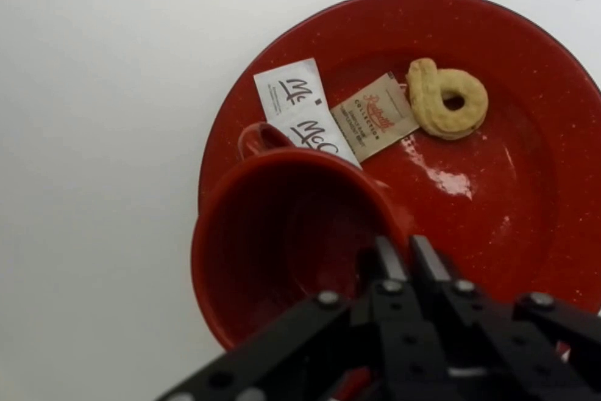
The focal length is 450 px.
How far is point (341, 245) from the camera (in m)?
0.241
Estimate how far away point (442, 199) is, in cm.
29.1
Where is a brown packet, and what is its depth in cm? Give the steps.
Pixel: (375, 115)
Edge pixels: (343, 135), (406, 98)
Span in the image = √((406 − 343)² + (135 − 98)²) = 73 px
Physical span ≈ 4.7 cm
Distance from the camera = focal length × physical span / span in the image = 450 × 4.7 / 73 = 29.0 cm
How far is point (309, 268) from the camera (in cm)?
24.9
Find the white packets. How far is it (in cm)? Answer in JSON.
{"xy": [313, 125], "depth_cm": 29.3}
